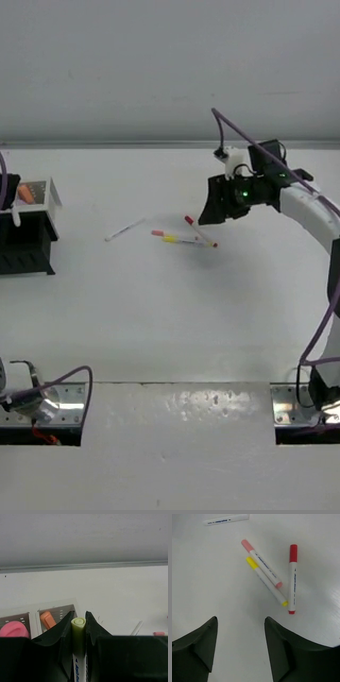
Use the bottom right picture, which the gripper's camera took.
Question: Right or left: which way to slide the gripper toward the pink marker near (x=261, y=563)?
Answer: Right

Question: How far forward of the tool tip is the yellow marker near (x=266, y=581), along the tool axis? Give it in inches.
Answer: 4.7 inches

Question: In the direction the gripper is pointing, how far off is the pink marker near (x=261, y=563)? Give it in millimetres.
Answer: 149 millimetres

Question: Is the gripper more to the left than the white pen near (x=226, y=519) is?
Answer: No

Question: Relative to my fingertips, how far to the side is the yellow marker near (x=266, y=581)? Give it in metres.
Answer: 0.048 metres to the right

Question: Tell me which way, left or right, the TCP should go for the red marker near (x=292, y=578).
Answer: Right

